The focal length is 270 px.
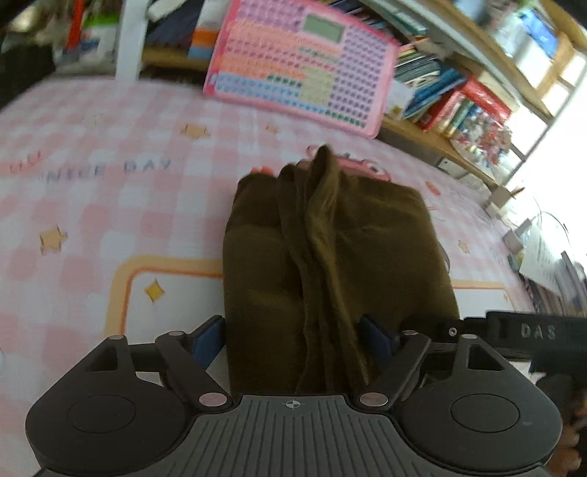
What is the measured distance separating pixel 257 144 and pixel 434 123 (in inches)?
18.49

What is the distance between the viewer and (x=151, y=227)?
0.605 feet

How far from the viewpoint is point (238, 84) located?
34.2cm

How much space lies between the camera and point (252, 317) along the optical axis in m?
0.13

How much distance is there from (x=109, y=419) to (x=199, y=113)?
0.35 meters

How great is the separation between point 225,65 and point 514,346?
44.7 centimetres

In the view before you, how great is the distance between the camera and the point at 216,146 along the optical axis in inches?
10.79

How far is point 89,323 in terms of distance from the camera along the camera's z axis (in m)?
0.13

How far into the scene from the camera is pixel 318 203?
6.41 inches

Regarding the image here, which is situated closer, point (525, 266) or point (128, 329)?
point (128, 329)

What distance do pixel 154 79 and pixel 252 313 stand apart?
1.406 feet

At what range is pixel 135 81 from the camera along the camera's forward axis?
31.8cm

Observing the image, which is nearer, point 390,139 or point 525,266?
point 525,266

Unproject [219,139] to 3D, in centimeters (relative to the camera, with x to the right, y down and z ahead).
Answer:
(-8.5, -12.8, 28.5)

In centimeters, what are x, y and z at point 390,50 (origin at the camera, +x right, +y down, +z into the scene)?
(17.6, -36.8, 37.7)

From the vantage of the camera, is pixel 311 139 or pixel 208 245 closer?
pixel 208 245

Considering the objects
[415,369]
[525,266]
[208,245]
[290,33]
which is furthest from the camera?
[525,266]

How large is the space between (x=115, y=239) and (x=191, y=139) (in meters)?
0.15

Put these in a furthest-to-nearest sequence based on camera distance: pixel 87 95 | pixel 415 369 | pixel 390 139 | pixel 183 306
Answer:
pixel 390 139 → pixel 87 95 → pixel 183 306 → pixel 415 369

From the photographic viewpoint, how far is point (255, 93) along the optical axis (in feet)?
1.17

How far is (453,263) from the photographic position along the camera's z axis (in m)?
0.31

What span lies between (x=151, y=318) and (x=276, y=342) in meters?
0.08

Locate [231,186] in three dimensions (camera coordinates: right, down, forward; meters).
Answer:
(-0.058, -0.061, 0.243)
